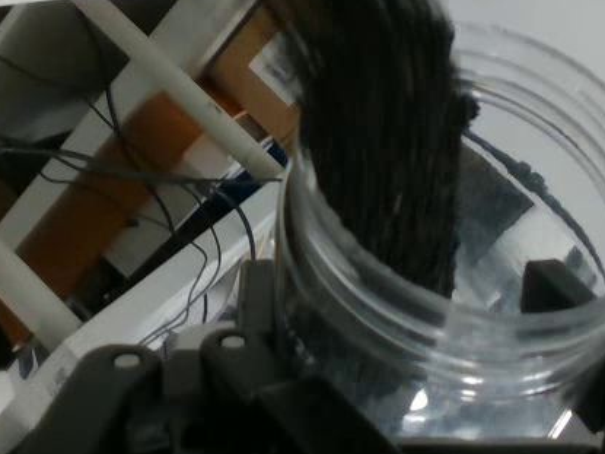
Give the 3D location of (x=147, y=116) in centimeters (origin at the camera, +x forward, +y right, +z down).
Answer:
(130.7, -23.1, -16.6)

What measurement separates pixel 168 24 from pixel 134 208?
0.303 metres

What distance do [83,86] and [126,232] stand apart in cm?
45.0

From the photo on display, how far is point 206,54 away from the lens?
1.380 metres

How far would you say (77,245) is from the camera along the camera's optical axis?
144.4cm

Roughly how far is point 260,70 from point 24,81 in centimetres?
42.8

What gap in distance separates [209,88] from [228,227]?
1.740ft

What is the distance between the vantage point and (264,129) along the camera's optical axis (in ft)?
4.738

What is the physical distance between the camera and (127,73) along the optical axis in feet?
4.218

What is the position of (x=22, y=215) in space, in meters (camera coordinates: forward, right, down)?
(1.415, -0.454, -0.019)

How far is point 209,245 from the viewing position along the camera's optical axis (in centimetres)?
94.0

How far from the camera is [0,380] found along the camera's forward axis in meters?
1.804

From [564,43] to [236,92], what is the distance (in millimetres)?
555

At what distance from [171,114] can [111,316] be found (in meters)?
0.554

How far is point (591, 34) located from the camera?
106.1cm

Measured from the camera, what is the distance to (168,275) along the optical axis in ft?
2.899

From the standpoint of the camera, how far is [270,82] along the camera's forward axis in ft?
4.607

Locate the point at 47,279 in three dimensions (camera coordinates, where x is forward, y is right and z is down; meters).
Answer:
(1.483, -0.432, 0.089)
